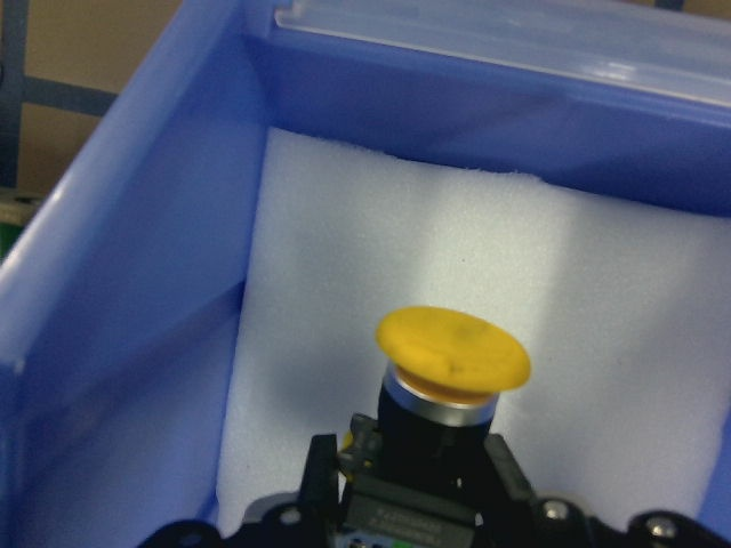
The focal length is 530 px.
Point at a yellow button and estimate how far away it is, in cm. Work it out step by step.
Position in the image: (448, 353)
Opposite edges: (378, 331), (526, 380)
Apparent size = sqrt((526 - 378)^2 + (380 - 331)^2) = 156 px
Actual size: about 4.2 cm
Distance = focal length * actual size / apparent size = 530 * 4.2 / 156 = 14.3 cm
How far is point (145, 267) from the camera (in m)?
0.11
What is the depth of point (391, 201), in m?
0.18
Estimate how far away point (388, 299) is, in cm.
18.2
